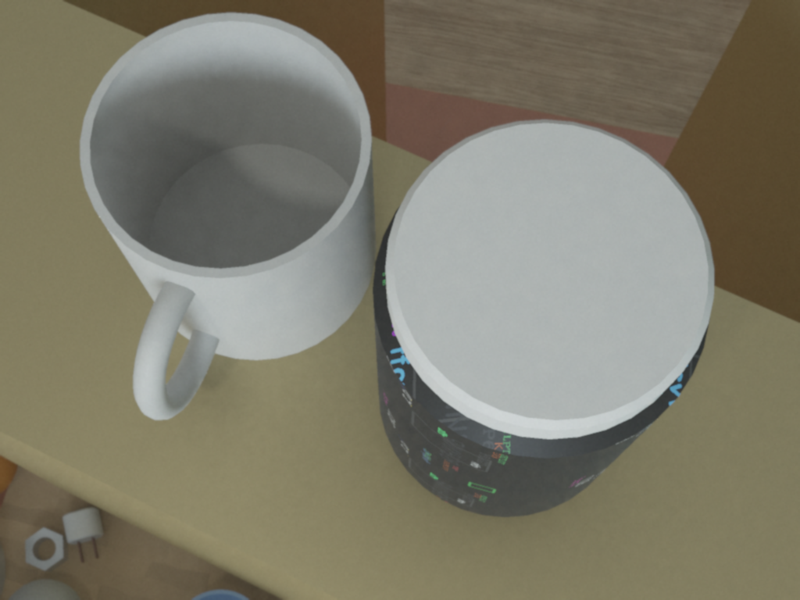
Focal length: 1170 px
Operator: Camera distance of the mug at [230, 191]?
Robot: Measured from the camera, the mug at [230, 191] is 44.7 centimetres away.
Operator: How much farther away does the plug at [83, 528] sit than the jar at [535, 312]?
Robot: The distance from the camera to the plug at [83, 528] exceeds that to the jar at [535, 312] by 71.9 centimetres.
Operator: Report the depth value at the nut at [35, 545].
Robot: The nut at [35, 545] has a depth from the camera of 101.5 centimetres.
